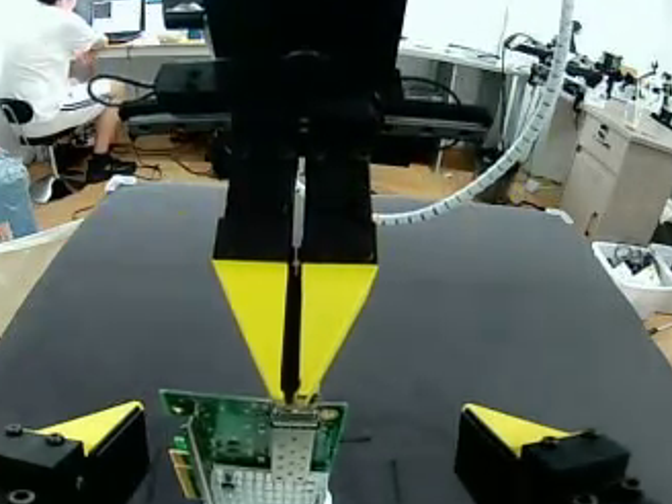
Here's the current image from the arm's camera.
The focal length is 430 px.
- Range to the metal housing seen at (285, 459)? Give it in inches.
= 6
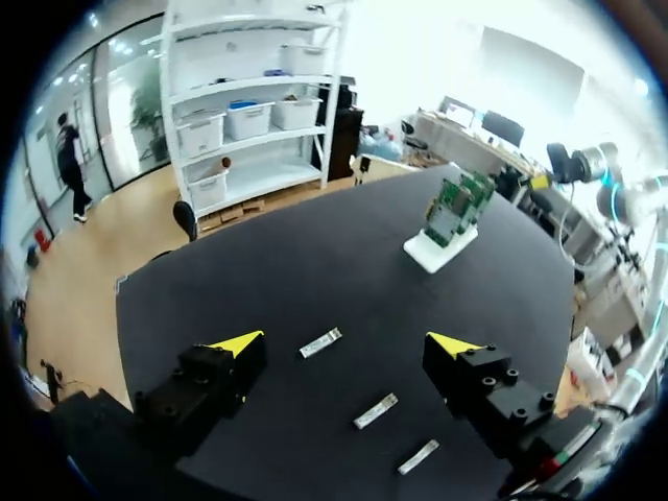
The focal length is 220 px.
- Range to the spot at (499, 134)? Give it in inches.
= 77
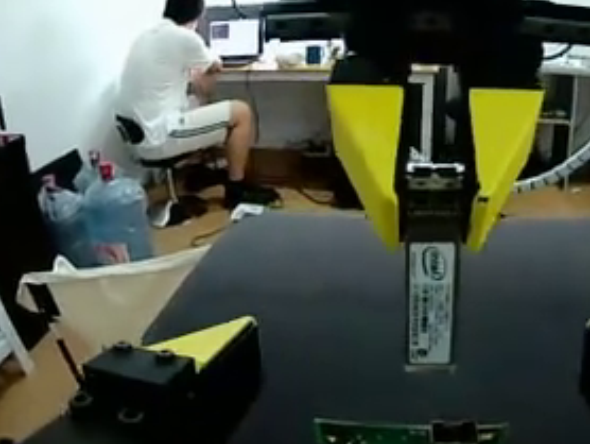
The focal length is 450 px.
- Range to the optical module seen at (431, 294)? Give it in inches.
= 5
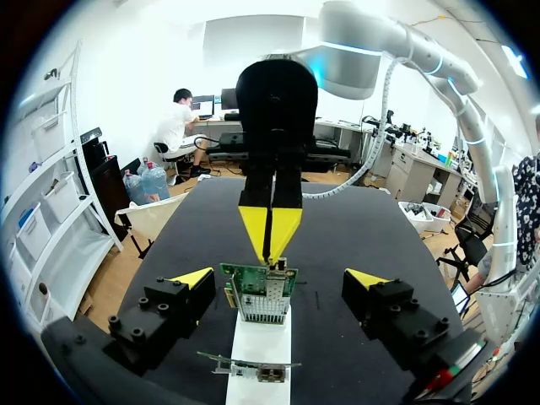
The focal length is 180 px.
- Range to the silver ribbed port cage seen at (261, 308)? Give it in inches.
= 6
